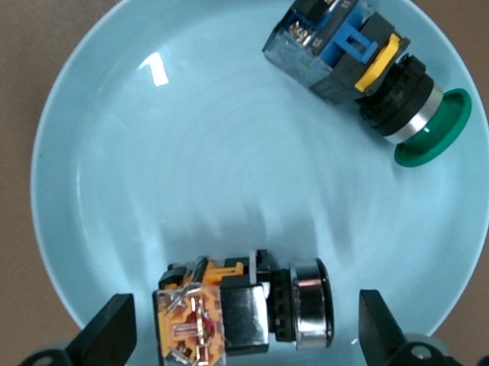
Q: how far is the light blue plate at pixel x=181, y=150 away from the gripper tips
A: 7 centimetres
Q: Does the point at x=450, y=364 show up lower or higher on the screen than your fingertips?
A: lower
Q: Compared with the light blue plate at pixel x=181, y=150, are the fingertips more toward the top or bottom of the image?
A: bottom
